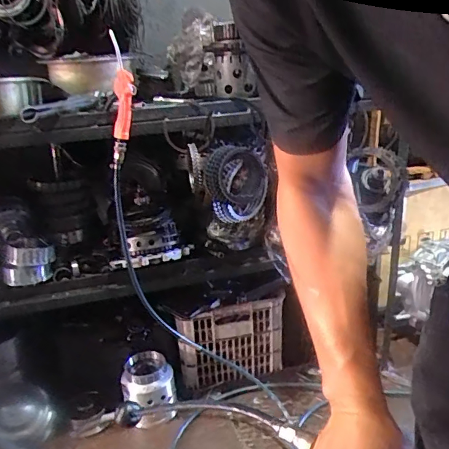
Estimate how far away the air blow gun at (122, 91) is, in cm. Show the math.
Edge pixels: (111, 29), (116, 170)
Actual span ≈ 31.8 cm
Span in pixels = √((116 − 111)² + (170 − 29)²) = 141 px
Focal length ≈ 460 px
Distance from the camera = focal length × actual span ÷ span in pixels = 460 × 31.8 ÷ 141 = 103.7 cm
